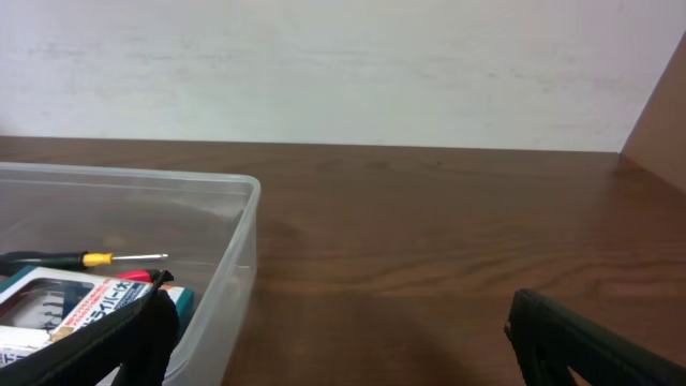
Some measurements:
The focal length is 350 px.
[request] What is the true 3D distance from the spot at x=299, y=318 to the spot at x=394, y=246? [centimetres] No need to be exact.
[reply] 14
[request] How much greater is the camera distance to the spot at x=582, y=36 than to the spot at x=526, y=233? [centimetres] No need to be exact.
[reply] 12
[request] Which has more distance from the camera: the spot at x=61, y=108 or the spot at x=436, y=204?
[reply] spot at x=61, y=108
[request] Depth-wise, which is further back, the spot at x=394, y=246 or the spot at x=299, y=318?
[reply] spot at x=394, y=246
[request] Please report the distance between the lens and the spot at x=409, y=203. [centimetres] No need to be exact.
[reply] 46
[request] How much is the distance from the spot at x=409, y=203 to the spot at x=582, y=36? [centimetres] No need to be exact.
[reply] 39
